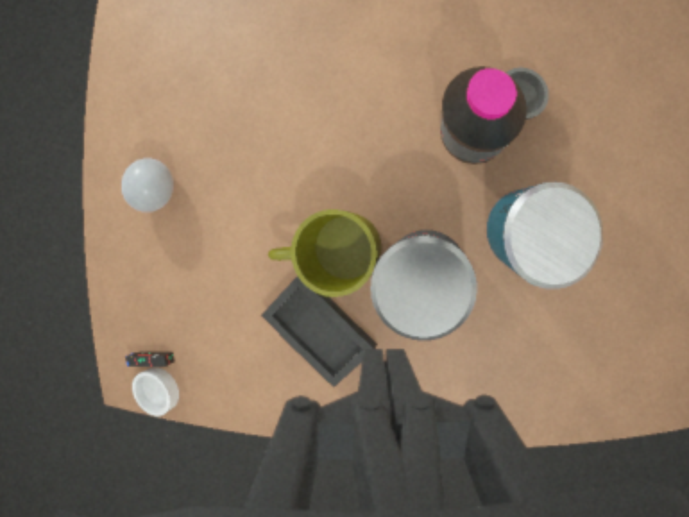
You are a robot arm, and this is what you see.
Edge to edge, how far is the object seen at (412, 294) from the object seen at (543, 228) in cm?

2.5

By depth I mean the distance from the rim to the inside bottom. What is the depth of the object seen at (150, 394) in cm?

1.6

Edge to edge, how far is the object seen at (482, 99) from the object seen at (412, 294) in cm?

6.8

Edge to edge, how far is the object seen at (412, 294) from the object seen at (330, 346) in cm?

4.8

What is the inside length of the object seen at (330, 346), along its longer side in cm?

8.4

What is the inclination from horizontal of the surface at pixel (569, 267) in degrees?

1

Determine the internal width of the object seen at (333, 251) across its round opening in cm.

6.3

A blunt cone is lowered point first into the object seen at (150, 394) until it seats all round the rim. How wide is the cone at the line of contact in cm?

4.7

